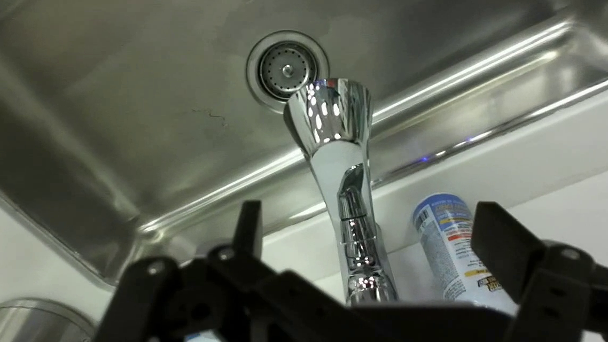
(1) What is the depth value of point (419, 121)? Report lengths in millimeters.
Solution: about 518 millimeters
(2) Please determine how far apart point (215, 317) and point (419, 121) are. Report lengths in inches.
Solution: about 17.8 inches
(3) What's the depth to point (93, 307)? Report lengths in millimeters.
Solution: about 574 millimeters
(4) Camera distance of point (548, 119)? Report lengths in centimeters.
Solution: about 43.3 centimeters
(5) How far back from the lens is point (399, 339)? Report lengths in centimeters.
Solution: about 8.4 centimeters
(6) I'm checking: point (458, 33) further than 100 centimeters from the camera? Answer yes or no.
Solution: no
